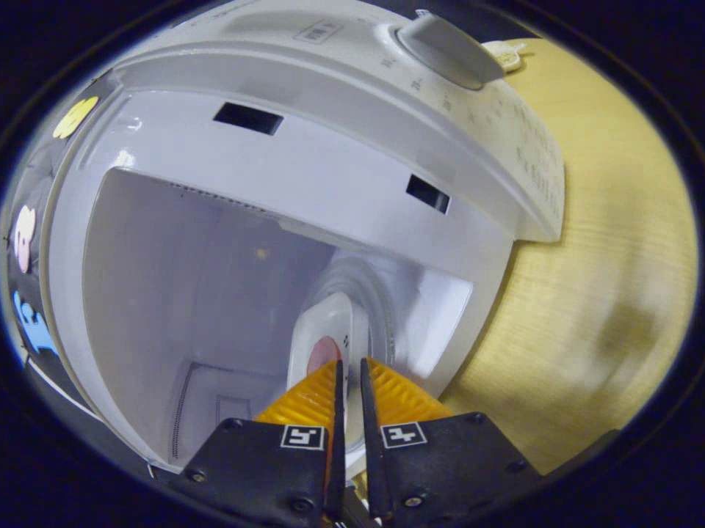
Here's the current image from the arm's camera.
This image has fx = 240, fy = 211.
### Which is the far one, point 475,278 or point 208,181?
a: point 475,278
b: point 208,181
a: point 475,278

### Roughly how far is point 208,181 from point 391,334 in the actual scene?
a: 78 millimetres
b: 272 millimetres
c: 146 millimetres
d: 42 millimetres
c: 146 millimetres

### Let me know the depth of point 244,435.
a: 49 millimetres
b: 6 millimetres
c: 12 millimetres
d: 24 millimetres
a: 49 millimetres

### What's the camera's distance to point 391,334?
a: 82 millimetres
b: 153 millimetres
b: 153 millimetres

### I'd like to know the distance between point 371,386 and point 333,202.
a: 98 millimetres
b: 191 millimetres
a: 98 millimetres

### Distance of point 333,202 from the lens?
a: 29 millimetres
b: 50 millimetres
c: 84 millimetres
c: 84 millimetres

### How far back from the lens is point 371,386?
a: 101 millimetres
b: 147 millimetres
a: 101 millimetres

